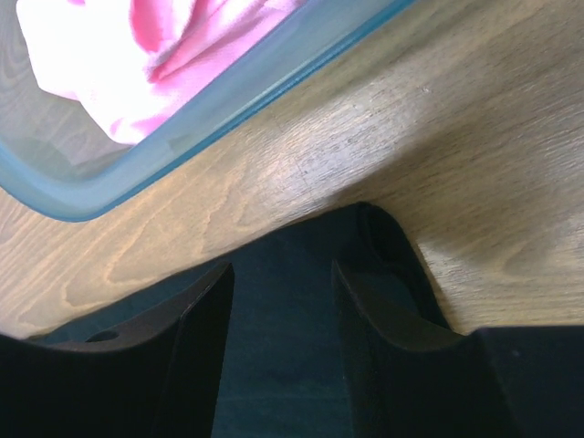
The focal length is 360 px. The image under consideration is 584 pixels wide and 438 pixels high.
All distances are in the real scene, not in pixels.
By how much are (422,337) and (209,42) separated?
0.126 meters

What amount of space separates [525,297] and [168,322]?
0.131m

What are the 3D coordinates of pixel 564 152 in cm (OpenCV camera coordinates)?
(8.8, -2.2, 11.5)

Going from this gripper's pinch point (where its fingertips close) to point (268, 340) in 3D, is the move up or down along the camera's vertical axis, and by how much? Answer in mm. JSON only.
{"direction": "down", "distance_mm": 54}

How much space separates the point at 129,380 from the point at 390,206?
0.120m

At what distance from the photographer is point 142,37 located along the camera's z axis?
11.8 centimetres

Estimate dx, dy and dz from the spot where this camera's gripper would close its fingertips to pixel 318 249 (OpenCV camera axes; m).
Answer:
(0.017, -0.006, 0.027)

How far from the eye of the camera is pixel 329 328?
7.59 inches

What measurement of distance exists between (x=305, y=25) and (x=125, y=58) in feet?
0.289

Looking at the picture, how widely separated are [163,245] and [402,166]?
17.0cm

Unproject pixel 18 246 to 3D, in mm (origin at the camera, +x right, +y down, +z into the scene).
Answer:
(-291, 27, 378)

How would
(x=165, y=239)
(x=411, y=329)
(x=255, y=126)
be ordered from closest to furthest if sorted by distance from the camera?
(x=411, y=329) → (x=255, y=126) → (x=165, y=239)

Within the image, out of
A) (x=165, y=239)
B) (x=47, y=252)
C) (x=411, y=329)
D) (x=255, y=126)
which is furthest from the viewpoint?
(x=47, y=252)

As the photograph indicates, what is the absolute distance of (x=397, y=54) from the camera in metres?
0.128

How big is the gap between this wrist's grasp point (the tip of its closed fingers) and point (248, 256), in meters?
0.058

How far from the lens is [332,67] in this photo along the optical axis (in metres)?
0.142

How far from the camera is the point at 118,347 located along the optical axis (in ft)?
0.213

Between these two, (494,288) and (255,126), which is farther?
(255,126)

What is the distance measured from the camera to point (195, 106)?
3.47 inches

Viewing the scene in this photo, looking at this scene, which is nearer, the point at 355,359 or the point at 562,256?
the point at 355,359

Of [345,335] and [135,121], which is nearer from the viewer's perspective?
[345,335]

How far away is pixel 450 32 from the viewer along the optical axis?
0.118 meters

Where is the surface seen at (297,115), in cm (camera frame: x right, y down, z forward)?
(0.2, -4.6, 15.7)

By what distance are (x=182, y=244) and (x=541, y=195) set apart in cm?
19.4

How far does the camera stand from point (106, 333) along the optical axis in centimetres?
7.9

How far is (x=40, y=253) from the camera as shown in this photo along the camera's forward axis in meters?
0.355

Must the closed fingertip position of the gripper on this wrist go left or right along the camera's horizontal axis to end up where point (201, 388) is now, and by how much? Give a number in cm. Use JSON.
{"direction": "left", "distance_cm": 2.1}
